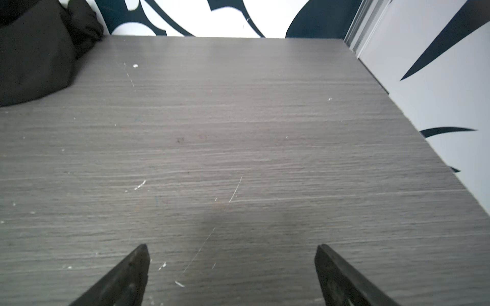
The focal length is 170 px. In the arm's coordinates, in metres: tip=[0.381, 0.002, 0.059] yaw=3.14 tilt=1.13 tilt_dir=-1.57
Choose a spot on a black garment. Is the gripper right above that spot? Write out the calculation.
Black garment: pixel (48, 34)
Where the gripper would land: (234, 265)
Offset right in the image ~ -0.254 m
Offset up in the image ~ 0.252 m
Image right, in the arm's axes = (cos(yaw), sin(yaw)) = (cos(3.14), sin(3.14)) = (-1.000, 0.002)
Image up, in the arm's axes = (-sin(yaw), cos(yaw)) = (-0.002, -1.000)
Move = offset right * image right + offset up * image up = -0.254 * (-1.000, 0.002) + 0.252 * (-0.002, -1.000) = (0.253, -0.253) m
New position = tip + move = (0.381, 0.002) + (0.253, -0.253) = (0.634, -0.251) m
Length of the move = sqrt(0.253**2 + (-0.253)**2) = 0.358 m
Lined up (within 0.02 m)? 0.358 >= 0.02, so no
